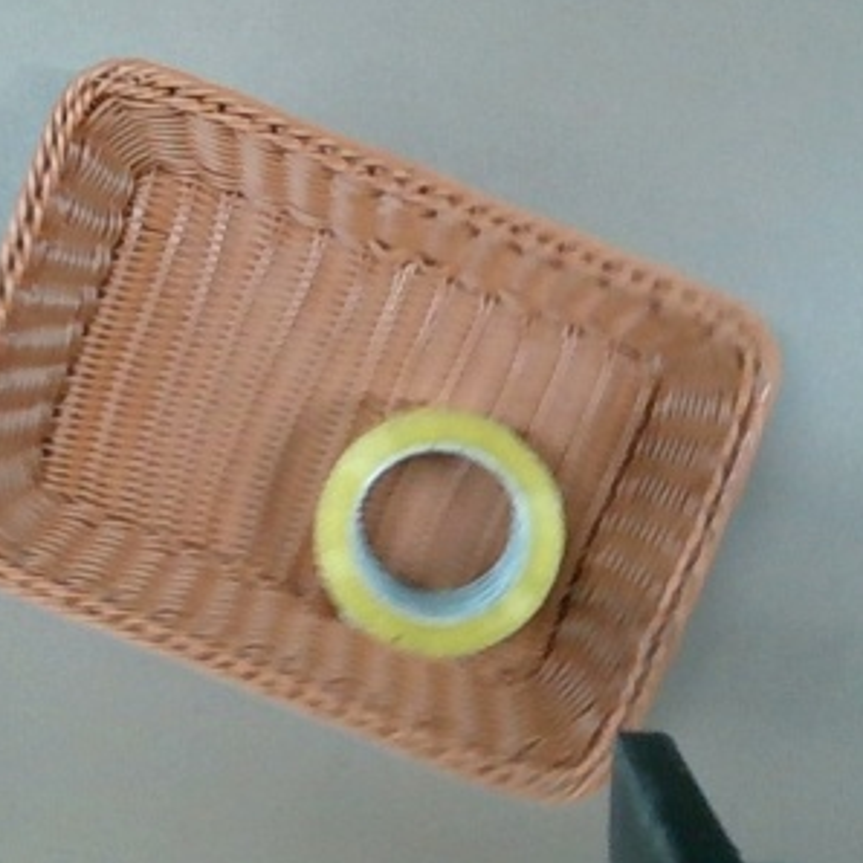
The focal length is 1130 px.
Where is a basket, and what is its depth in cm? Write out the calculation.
Position in the image: (70, 430)
Opposite edges: (241, 682), (445, 181)
Span in the image = sqrt((445 - 241)^2 + (682 - 181)^2) = 541 px
Actual span ≈ 24.7 cm
Distance from the camera = focal length * actual span / span in the image = 1130 * 24.7 / 541 = 51.6 cm
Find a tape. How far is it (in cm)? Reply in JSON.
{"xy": [438, 534], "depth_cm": 56.9}
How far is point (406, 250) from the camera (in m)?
0.550
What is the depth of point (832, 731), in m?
0.574
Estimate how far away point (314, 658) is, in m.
0.539
